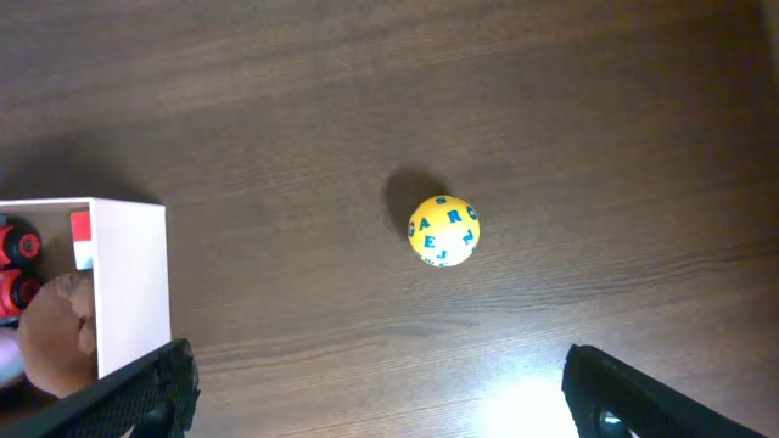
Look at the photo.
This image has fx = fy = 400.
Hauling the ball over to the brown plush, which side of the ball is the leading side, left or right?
left

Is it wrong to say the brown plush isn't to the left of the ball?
yes

